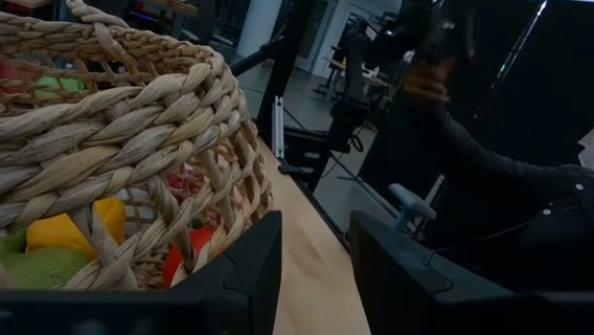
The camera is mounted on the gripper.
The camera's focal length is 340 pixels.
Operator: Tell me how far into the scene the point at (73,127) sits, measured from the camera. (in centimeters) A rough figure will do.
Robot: 8 cm
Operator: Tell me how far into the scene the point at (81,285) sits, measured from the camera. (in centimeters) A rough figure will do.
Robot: 9 cm
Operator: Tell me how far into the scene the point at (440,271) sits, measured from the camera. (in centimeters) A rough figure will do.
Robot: 7 cm
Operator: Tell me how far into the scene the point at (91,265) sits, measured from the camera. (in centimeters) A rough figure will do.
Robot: 9 cm
